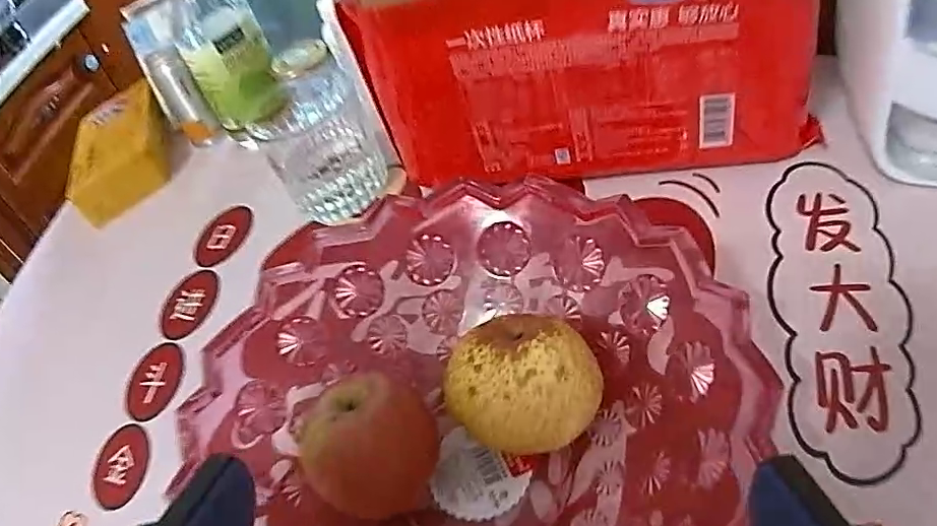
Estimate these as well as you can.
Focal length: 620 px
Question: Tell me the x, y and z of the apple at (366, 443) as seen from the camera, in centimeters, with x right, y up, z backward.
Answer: (-6.0, -7.2, -26.6)

